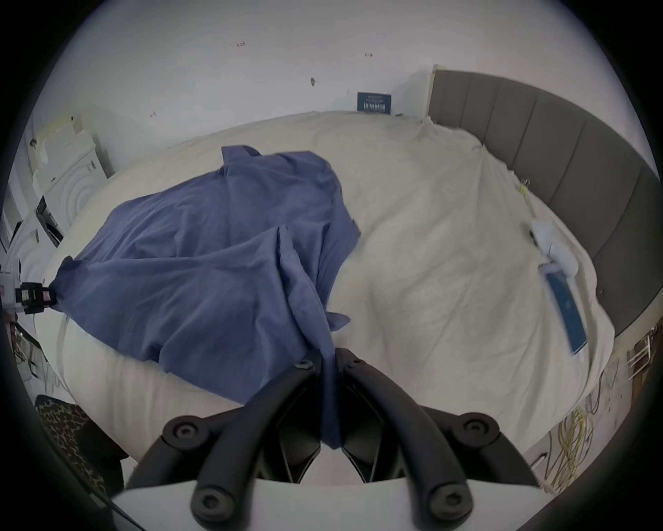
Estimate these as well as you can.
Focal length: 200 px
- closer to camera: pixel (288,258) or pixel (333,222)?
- pixel (288,258)
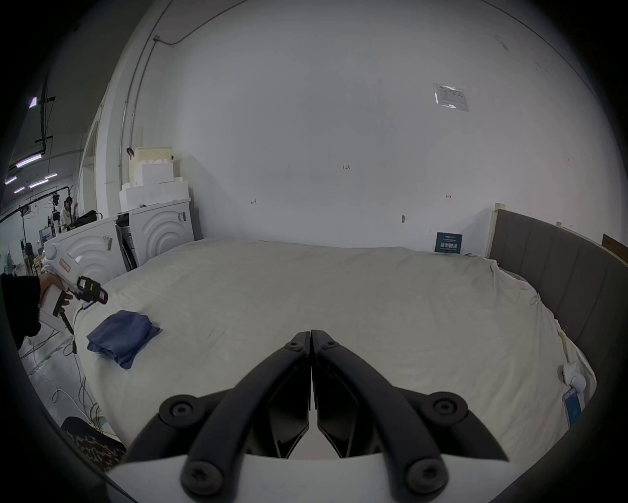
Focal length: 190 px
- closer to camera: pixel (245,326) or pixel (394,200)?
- pixel (245,326)
